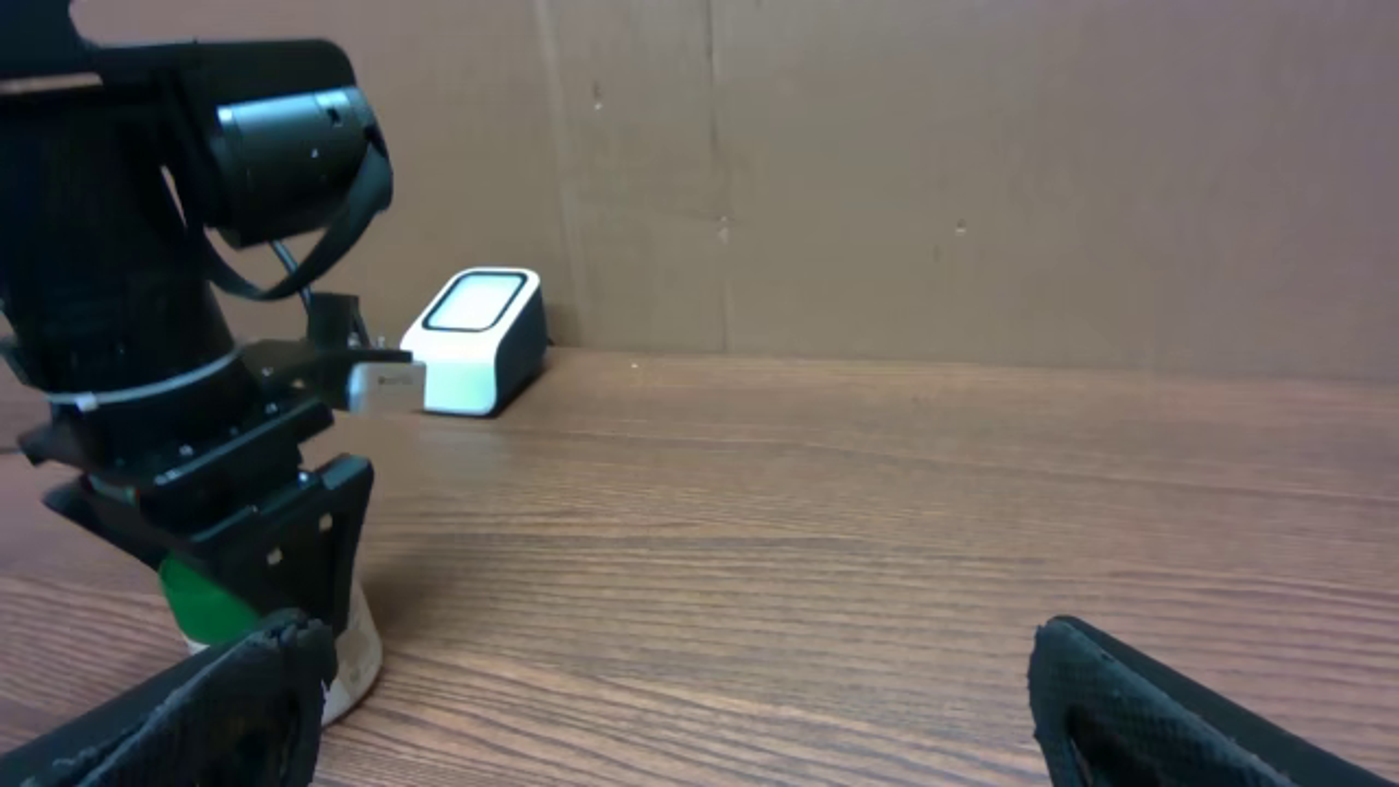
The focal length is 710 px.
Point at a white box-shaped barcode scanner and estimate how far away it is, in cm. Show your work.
Position in the image: (477, 337)
Opposite edges: (403, 341), (547, 341)
Apparent size = 547 - 403 = 144 px
Real size ≈ 11.9 cm
Distance from the camera = focal length × real size / apparent size = 710 × 11.9 / 144 = 58.7 cm
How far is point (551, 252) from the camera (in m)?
0.66
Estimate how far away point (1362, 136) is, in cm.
46.6
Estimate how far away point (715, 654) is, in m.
0.33
